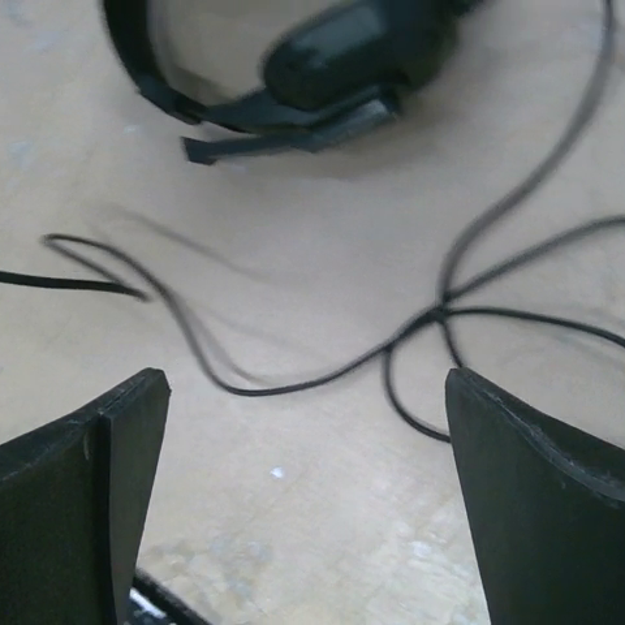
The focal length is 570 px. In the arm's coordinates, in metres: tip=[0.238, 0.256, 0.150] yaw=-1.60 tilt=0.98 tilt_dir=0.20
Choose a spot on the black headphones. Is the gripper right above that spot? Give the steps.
Black headphones: pixel (367, 51)
Going straight down, the gripper lands at: (399, 363)
Error right in the picture ≈ 0.000 m
Error up in the picture ≈ 0.128 m
Picture right, in the arm's axes = (cos(yaw), sin(yaw)) = (cos(-1.60), sin(-1.60)) = (-0.029, -1.000)
Picture up, in the arm's axes = (-sin(yaw), cos(yaw)) = (1.000, -0.029)
Move = error right * picture right + error up * picture up = 0.000 * (-0.029, -1.000) + 0.128 * (1.000, -0.029) = (0.128, -0.004) m
Goal = tip + move = (0.238, 0.256) + (0.128, -0.004) = (0.366, 0.252) m
Distance to move = sqrt(0.128^2 + (-0.004)^2) = 0.128 m
Lined up (within 0.02 m)? 0.128 >= 0.02, so no
